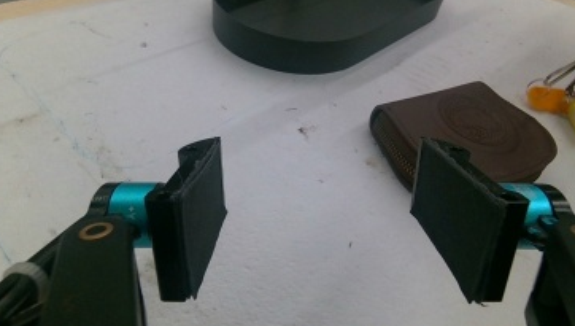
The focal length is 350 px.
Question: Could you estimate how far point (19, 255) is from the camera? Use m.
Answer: 0.161

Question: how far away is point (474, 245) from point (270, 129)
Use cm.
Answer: 17.1

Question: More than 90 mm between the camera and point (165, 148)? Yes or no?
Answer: Yes

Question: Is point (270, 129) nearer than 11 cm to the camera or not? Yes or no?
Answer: No

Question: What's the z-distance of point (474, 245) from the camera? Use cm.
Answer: 8.1

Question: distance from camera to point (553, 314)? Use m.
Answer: 0.068

